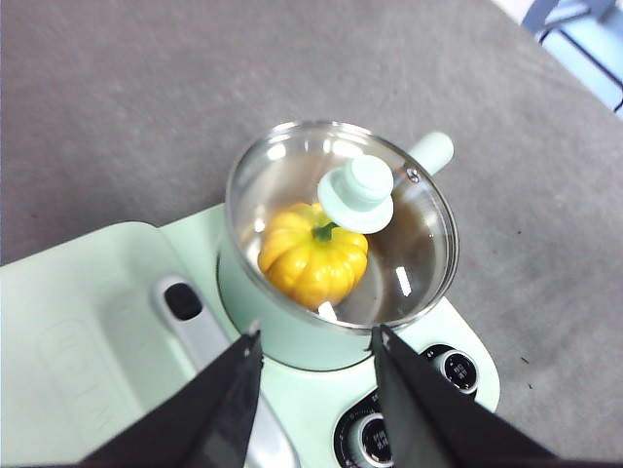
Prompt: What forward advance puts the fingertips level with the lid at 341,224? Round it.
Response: about 14 cm

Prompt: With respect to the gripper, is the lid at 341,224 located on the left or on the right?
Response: right

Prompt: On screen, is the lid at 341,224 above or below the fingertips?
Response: above

